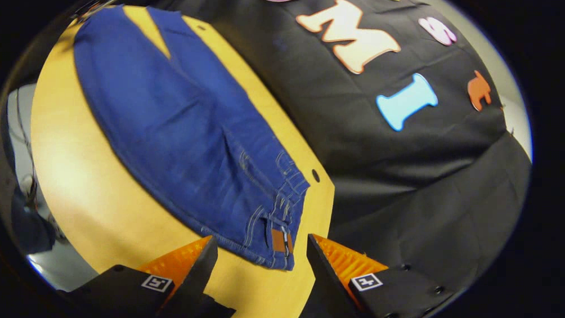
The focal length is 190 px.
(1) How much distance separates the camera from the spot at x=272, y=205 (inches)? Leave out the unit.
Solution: 11.7
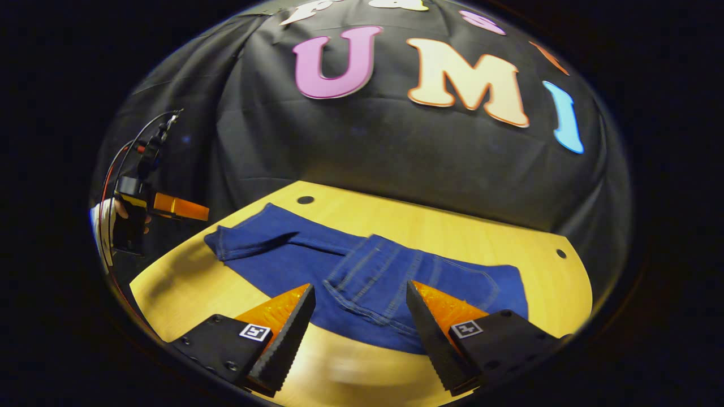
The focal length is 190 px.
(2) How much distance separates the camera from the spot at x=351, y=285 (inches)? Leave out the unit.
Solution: 8.7
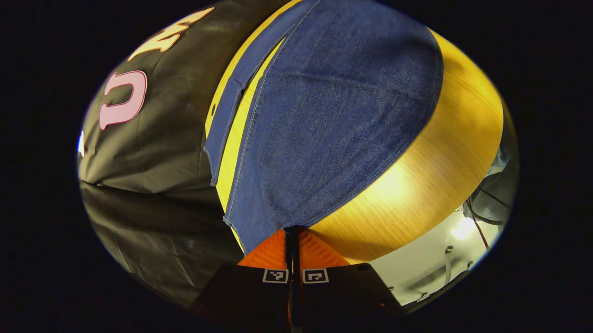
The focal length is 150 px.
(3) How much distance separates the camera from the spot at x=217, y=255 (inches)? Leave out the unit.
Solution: 18.1
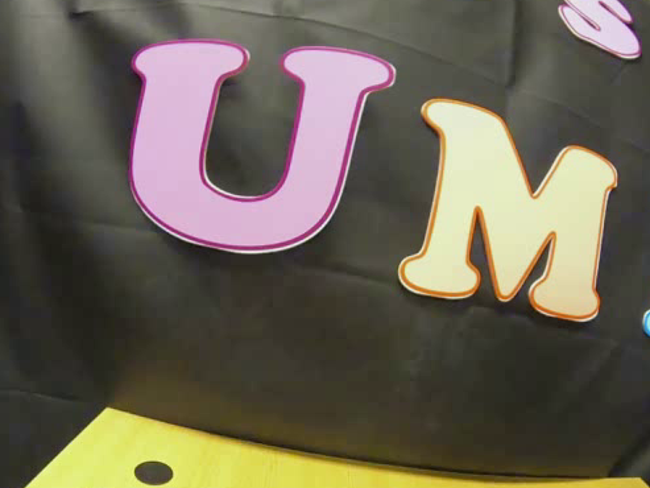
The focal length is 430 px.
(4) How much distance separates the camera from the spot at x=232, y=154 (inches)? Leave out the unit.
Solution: 19.4
